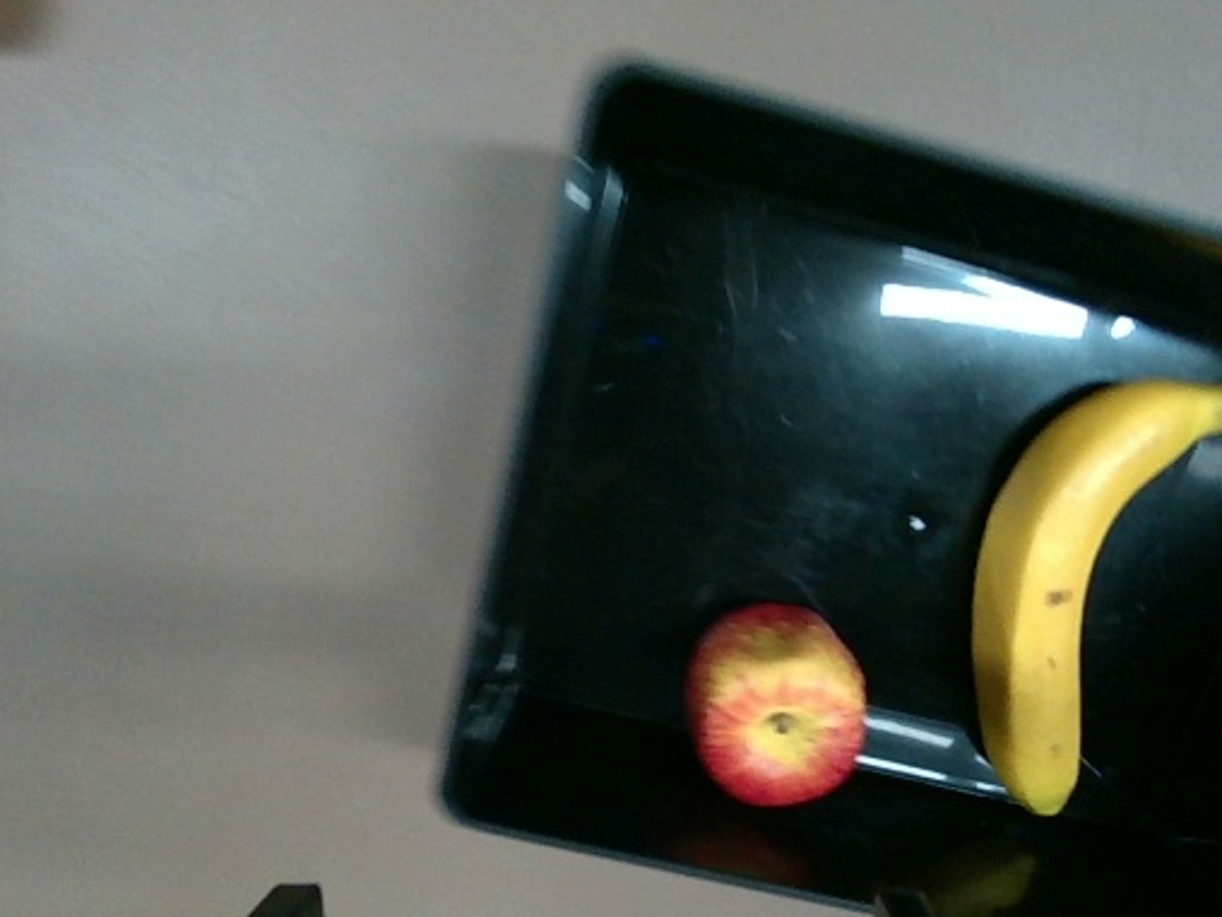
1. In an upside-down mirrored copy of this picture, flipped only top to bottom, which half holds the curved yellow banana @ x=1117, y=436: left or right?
right
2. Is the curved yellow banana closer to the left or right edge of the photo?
right
